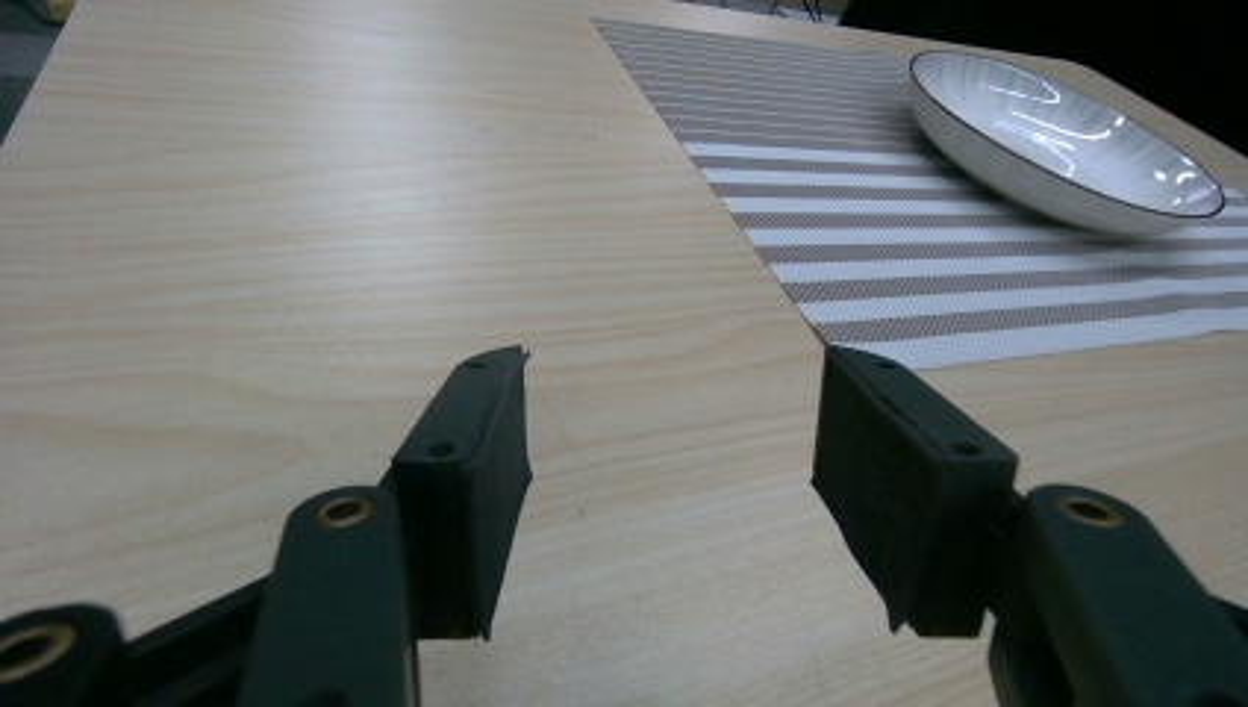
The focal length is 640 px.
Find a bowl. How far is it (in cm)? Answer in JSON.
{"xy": [1064, 139], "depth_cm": 41.7}
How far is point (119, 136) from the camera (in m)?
0.214
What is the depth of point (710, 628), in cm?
14.6
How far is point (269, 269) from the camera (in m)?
0.188
